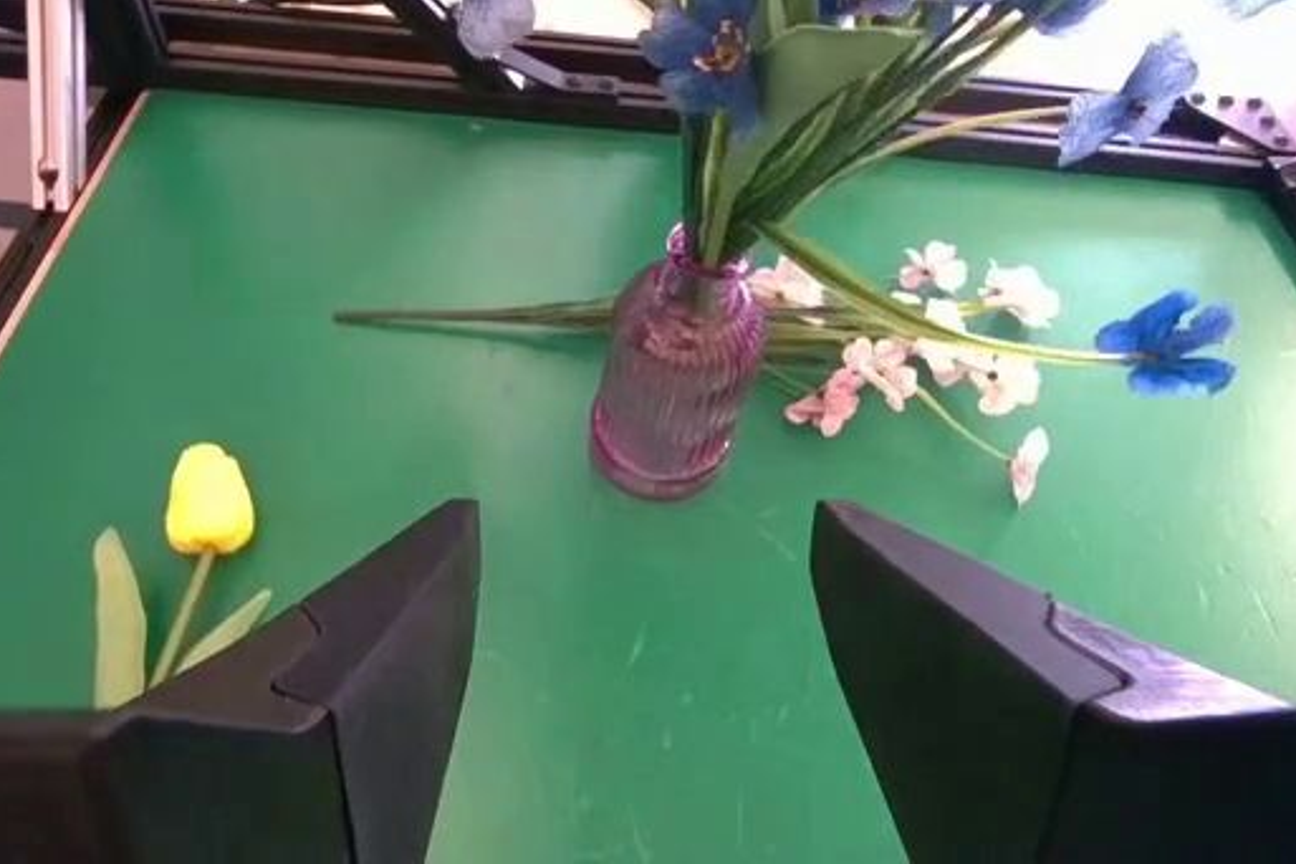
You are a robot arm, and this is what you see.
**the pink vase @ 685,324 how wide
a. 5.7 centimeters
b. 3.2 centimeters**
a.

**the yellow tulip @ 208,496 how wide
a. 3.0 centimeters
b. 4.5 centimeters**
a.

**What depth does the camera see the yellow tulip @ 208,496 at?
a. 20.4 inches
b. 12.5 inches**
b.

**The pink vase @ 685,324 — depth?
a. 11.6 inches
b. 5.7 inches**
a.

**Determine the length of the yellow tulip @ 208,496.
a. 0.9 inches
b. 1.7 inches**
b.

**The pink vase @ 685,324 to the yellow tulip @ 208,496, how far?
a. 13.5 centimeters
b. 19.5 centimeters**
b.

